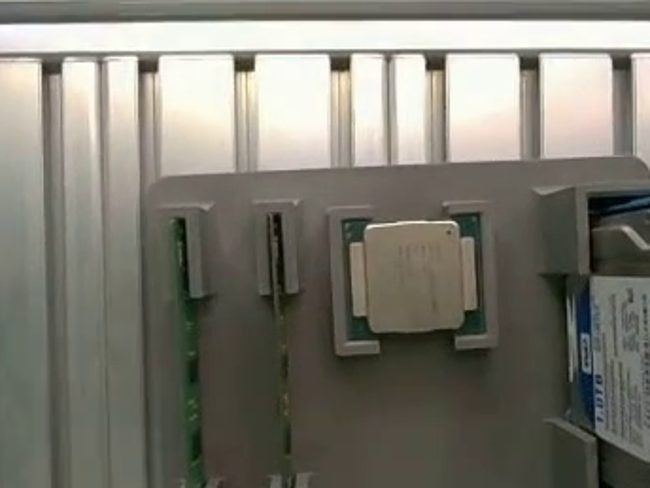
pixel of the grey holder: [480, 449]
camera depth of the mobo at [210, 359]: Not visible
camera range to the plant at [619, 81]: Plant not visible
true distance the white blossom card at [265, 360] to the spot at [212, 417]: No white blossom card in view
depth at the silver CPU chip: 11.4 inches
